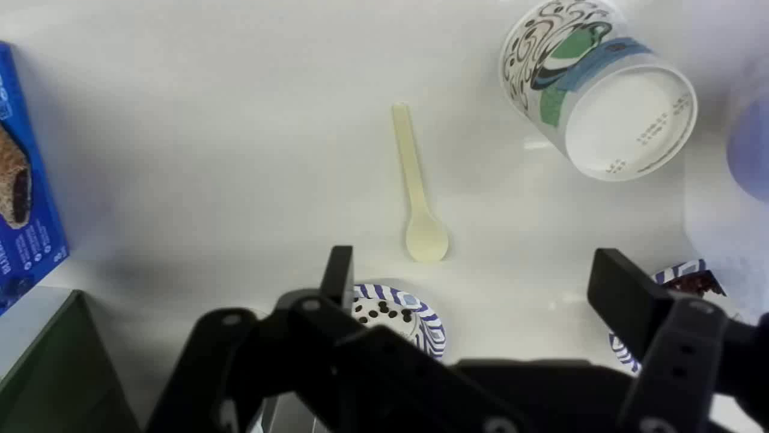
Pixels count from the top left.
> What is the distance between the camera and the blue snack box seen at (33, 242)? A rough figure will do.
~376 millimeters
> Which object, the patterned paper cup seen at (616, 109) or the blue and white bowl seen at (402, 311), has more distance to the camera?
the blue and white bowl
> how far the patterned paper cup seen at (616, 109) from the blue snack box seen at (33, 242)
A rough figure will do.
~449 millimeters
